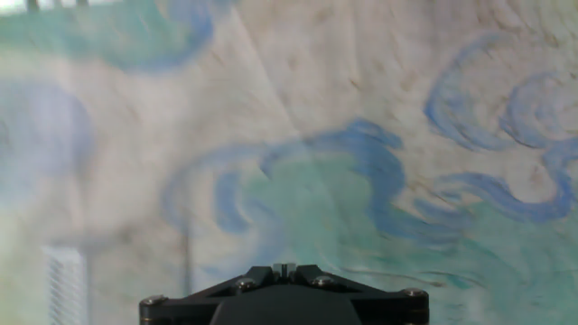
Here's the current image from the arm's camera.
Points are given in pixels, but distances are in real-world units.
Please determine how far apart the spot at (200,201) and the spot at (546,175) are. Estimated: 26.6 centimetres.
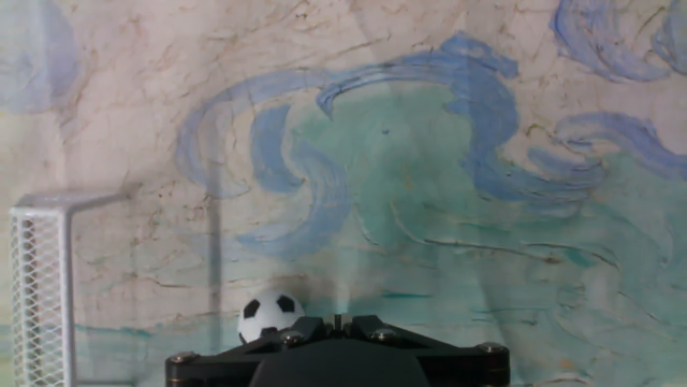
Please determine how far apart the spot at (52,172) and the spot at (139,127) are. Estimated: 5.4 centimetres.
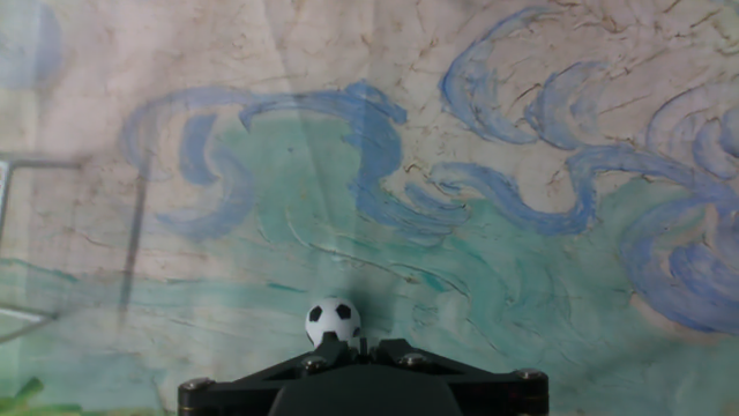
Please determine how far apart the spot at (285,139) and the spot at (409,56) are. Estimated: 9.9 centimetres.
